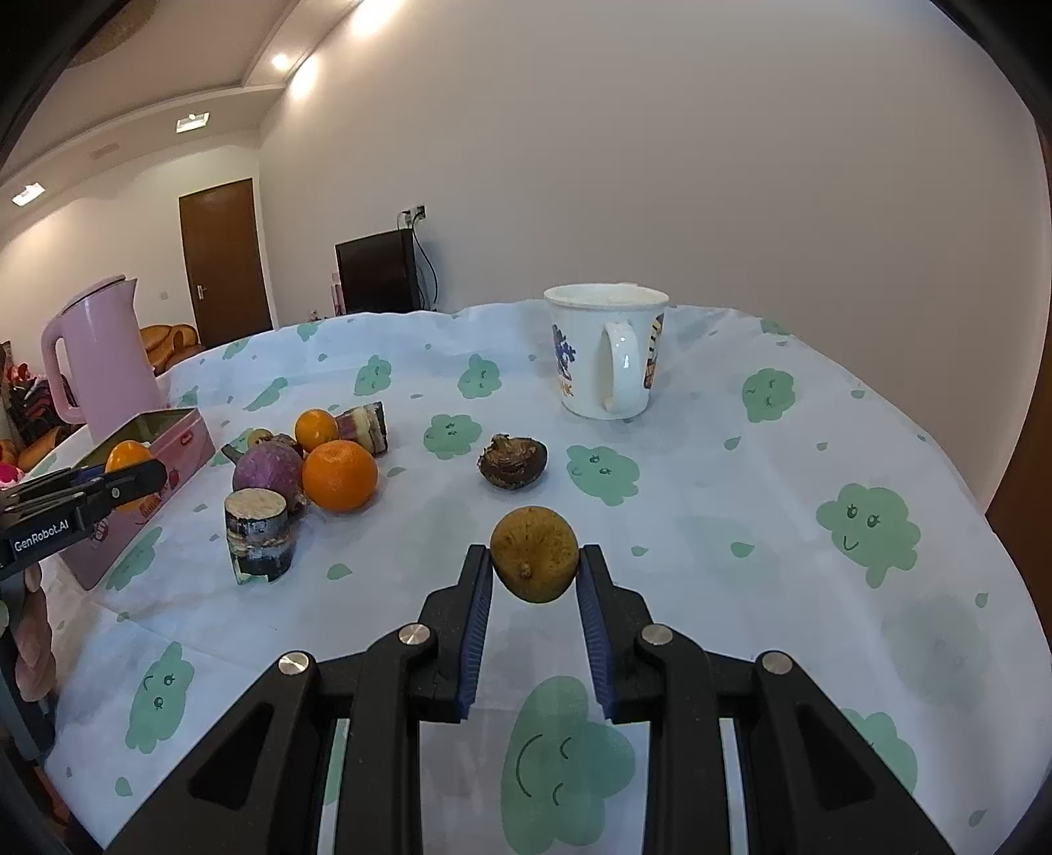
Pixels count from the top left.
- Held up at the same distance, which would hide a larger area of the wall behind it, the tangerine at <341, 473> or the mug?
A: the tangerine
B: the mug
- B: the mug
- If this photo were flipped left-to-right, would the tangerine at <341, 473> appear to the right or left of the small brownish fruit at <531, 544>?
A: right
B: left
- A: right
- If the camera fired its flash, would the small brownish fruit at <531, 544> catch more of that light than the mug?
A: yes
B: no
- A: yes
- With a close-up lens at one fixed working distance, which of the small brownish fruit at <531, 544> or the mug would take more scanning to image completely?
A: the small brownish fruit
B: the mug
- B: the mug
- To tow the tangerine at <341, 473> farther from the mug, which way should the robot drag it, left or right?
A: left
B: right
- A: left
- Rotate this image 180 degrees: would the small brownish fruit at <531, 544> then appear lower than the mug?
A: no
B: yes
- A: no
